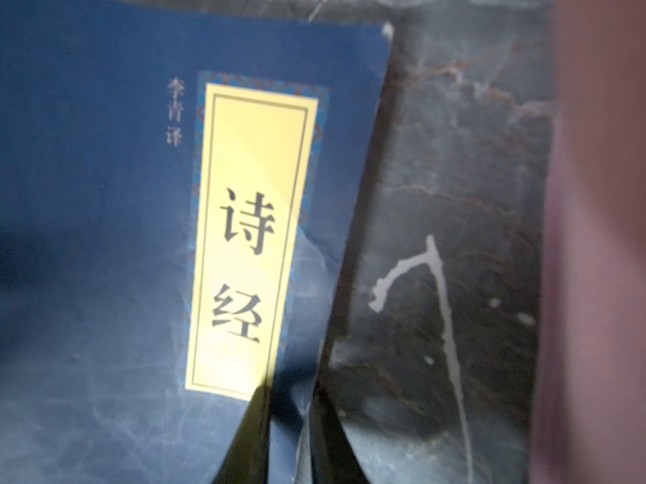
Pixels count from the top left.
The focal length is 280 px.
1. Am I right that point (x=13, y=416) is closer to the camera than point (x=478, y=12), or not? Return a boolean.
false
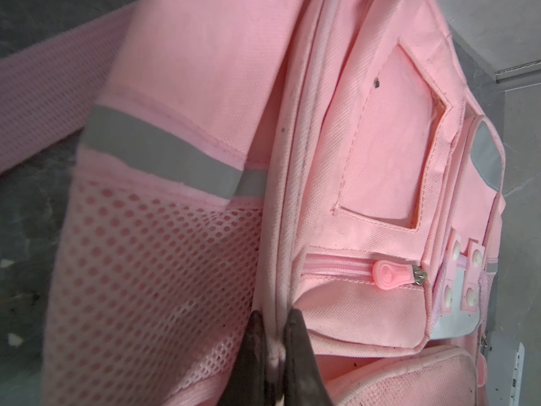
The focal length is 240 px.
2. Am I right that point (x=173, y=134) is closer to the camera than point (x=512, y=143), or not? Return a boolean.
true
